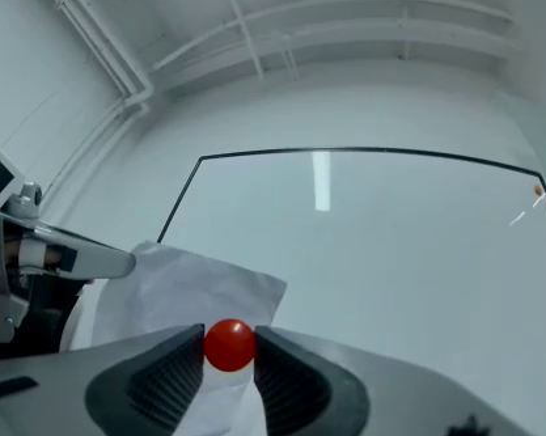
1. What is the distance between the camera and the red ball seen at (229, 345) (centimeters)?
about 9.0 cm
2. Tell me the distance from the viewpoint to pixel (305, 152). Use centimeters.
about 61.3 cm
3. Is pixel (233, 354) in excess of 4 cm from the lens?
yep
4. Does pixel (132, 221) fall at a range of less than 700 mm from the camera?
nope
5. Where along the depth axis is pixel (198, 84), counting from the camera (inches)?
about 88.5 in
